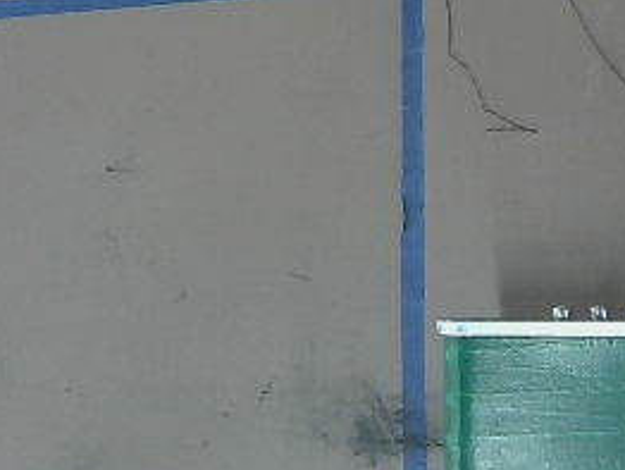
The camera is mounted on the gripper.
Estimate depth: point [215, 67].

53.2 centimeters

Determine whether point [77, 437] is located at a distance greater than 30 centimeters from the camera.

yes

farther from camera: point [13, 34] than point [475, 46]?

yes

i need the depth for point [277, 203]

51.8 centimeters

